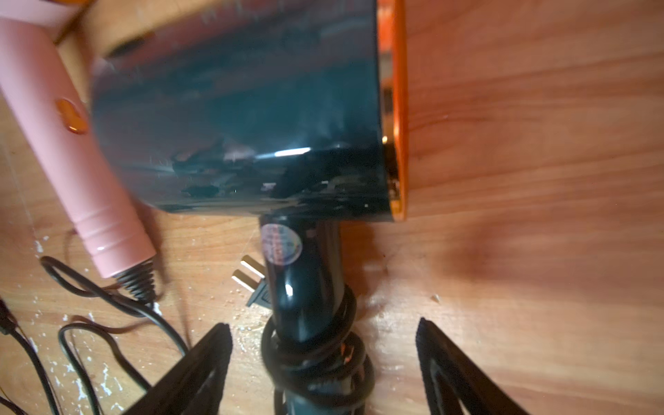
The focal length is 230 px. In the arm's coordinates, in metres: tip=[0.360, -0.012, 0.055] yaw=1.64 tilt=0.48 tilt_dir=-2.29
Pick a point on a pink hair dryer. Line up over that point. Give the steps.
Pink hair dryer: at (54, 131)
Spot straight below the gripper: (326, 334)
Offset right in the image ≈ -0.196 m
Offset up in the image ≈ 0.086 m
Image right, in the arm's axes = (cos(yaw), sin(yaw)) = (cos(1.64), sin(1.64)) = (-0.069, 0.998)
Image up, in the arm's axes = (-sin(yaw), cos(yaw)) = (-0.998, -0.069)
Move = offset right × image right + offset up × image up = -0.196 × (-0.069, 0.998) + 0.086 × (-0.998, -0.069) = (-0.072, -0.202) m
New position = tip + move = (0.360, -0.012) + (-0.072, -0.202) = (0.288, -0.214) m
Distance to move = √((-0.072)² + (-0.202)²) = 0.214 m
Lined up already (within 0.02 m)? 0.214 ≥ 0.02, so no
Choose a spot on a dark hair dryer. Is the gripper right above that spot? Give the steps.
Dark hair dryer: at (250, 104)
Spot straight below the gripper: (326, 334)
Offset right in the image ≈ -0.010 m
Offset up in the image ≈ 0.079 m
Image right, in the arm's axes = (cos(yaw), sin(yaw)) = (cos(1.64), sin(1.64)) = (-0.069, 0.998)
Image up, in the arm's axes = (-sin(yaw), cos(yaw)) = (-0.998, -0.069)
Move = offset right × image right + offset up × image up = -0.010 × (-0.069, 0.998) + 0.079 × (-0.998, -0.069) = (-0.078, -0.015) m
New position = tip + move = (0.360, -0.012) + (-0.078, -0.015) = (0.282, -0.027) m
Distance to move = √((-0.078)² + (-0.015)²) = 0.079 m
Lined up (within 0.02 m)? 0.079 ≥ 0.02, so no
